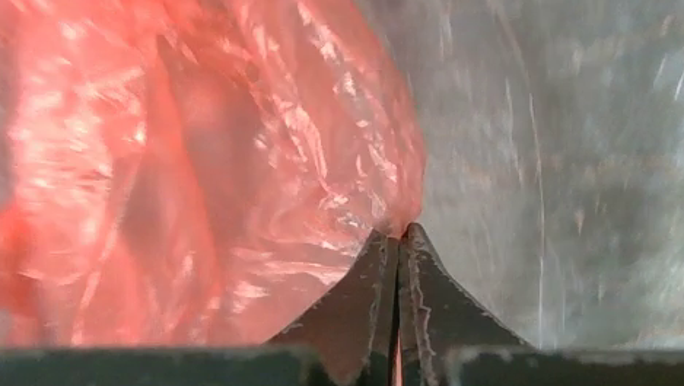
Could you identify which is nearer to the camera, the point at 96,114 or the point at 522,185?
the point at 522,185

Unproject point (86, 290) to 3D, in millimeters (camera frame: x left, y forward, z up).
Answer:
(98, 257, -38)

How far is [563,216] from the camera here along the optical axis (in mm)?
189

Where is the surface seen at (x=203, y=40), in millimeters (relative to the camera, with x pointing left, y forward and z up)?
(50, 233, 56)

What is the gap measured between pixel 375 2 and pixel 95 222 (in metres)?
0.14

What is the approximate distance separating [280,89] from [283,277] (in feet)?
0.22

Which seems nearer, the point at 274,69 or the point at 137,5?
the point at 274,69

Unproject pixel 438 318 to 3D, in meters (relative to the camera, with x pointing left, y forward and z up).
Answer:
(-0.014, 0.087, -0.017)

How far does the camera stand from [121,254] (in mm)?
249

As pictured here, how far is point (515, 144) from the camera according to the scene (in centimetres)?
19.3

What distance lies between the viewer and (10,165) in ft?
0.93

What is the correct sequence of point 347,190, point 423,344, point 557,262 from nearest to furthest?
point 423,344
point 557,262
point 347,190

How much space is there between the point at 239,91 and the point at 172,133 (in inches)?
1.22

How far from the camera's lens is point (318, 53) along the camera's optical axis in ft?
0.70

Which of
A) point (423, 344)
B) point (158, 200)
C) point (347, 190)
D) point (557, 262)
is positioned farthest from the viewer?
point (158, 200)

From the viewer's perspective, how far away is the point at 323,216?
22.0cm

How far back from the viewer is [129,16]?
0.802 feet

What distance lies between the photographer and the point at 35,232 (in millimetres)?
272

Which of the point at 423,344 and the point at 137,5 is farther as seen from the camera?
the point at 137,5

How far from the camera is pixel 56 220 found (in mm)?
266

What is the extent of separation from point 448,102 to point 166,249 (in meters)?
0.12

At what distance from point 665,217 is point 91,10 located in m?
0.22

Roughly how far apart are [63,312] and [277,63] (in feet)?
0.44
